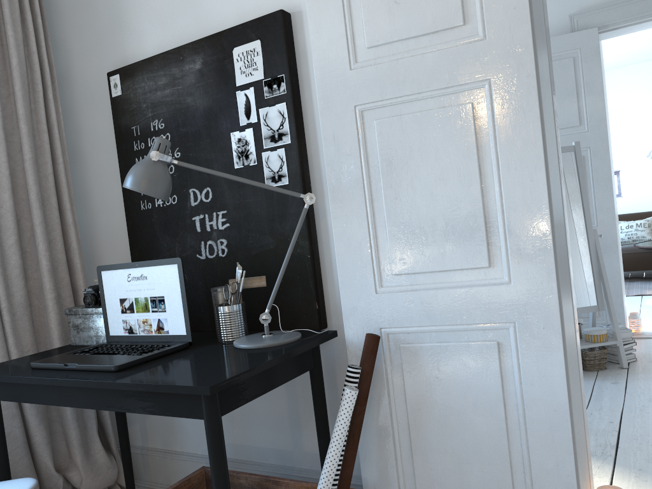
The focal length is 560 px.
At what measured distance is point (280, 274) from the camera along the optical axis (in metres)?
1.89

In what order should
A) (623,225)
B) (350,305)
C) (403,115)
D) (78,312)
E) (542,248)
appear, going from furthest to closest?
(623,225) → (78,312) → (350,305) → (403,115) → (542,248)

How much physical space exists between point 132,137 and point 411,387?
1591 millimetres

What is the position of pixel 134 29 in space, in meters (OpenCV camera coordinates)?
(-0.83, -0.98, 2.46)

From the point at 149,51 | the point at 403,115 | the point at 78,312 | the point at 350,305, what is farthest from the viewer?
the point at 149,51

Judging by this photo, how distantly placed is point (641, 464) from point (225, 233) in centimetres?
194

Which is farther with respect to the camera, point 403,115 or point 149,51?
point 149,51

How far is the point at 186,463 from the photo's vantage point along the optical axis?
2540mm

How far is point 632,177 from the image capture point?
769cm

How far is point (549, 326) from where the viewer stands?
1.64 metres

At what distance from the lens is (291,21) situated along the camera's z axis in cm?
206

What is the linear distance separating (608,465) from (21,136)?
9.29 ft

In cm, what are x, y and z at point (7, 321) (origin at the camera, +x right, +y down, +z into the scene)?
(-129, 27, 229)

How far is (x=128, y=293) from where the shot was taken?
2.08 m

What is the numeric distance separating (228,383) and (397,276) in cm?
65

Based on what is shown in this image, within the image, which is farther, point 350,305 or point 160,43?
point 160,43

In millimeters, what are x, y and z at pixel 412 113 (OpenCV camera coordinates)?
(267, -433, 1732)

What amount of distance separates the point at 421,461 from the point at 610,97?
746 centimetres

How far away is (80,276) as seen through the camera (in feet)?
8.46

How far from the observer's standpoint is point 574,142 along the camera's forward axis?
3783 mm

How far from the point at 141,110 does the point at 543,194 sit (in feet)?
5.50

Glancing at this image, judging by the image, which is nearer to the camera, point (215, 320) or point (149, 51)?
point (215, 320)

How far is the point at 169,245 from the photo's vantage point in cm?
240
